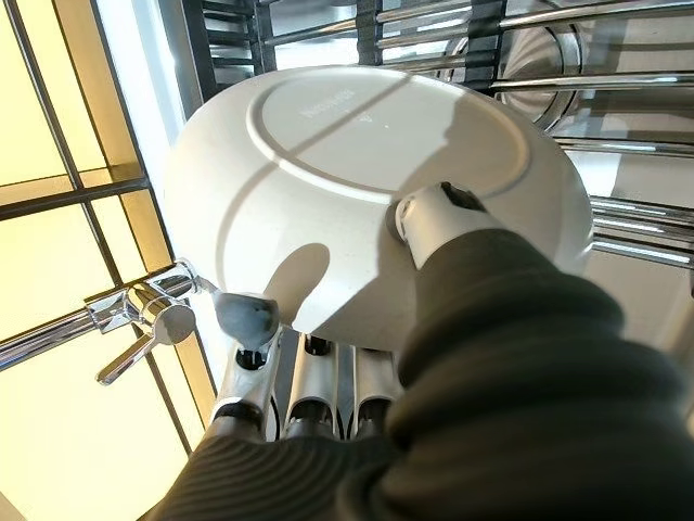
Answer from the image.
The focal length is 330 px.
Tell me the distance from the viewpoint to the point at (x=171, y=266).
1. 164.9 cm 2. 79.1 cm 3. 37.9 cm 4. 18.2 cm

3. 37.9 cm

Tell me the distance from the viewpoint to the point at (x=177, y=113).
1. 30.1 cm 2. 84.7 cm 3. 50.5 cm

1. 30.1 cm

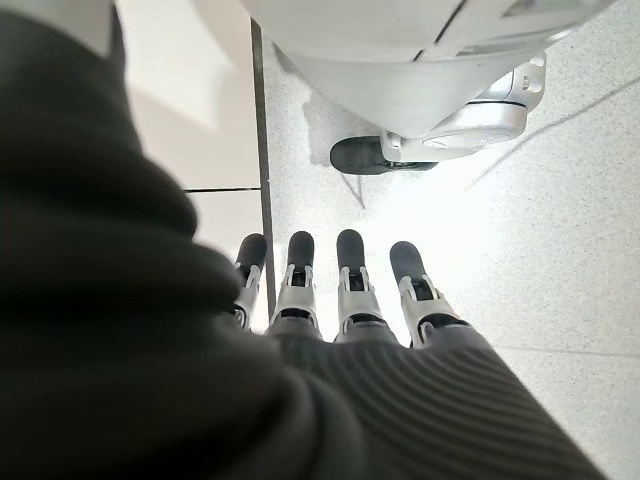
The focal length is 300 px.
Tell me the distance from the viewpoint to the pale speckled floor near (x=560, y=241).
1. 48.0 cm 2. 22.2 cm

1. 48.0 cm

Tell me the distance from the viewpoint to the point at (x=564, y=406).
1. 28.8 cm 2. 51.9 cm 3. 8.8 cm 4. 16.0 cm

2. 51.9 cm

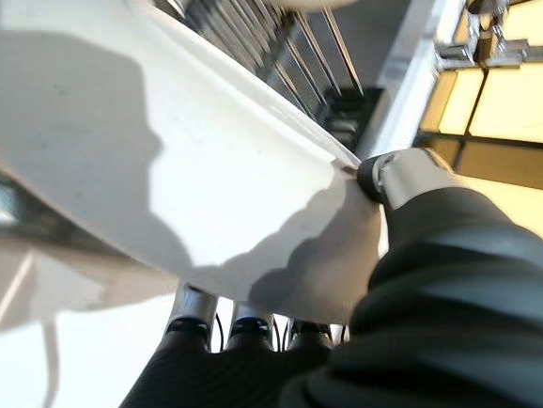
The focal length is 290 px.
Tell me the distance from the viewpoint to the point at (x=275, y=31).
1. 28.5 cm 2. 50.6 cm

1. 28.5 cm

Tell me the distance from the viewpoint to the point at (x=275, y=54).
1. 211.9 cm 2. 29.6 cm 3. 109.9 cm 4. 57.0 cm

2. 29.6 cm

